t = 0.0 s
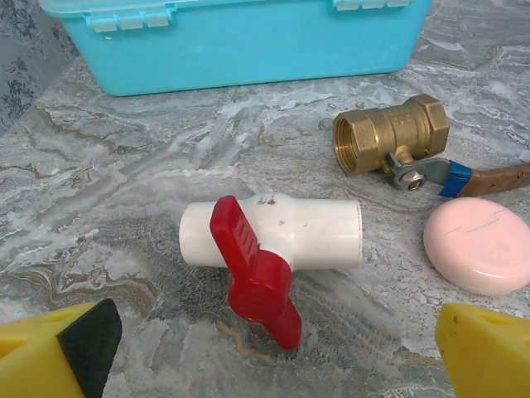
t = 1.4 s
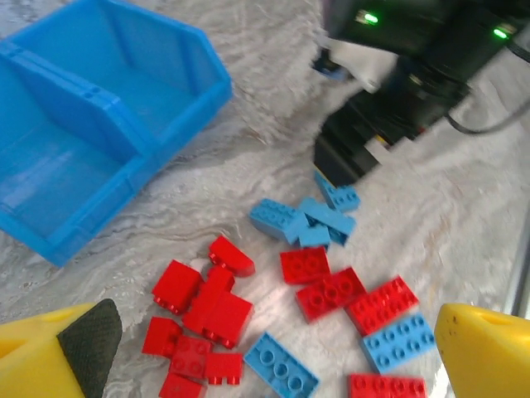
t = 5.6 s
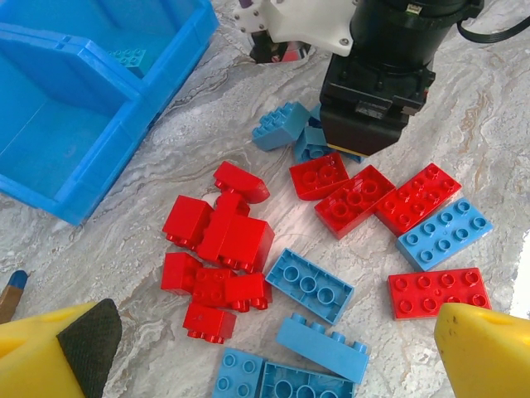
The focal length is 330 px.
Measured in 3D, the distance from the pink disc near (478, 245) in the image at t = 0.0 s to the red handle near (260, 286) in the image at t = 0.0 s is 105 mm.
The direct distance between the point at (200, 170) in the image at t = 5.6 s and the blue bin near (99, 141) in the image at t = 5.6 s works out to 106 mm.
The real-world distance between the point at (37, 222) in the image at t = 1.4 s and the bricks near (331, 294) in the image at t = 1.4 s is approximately 352 mm.
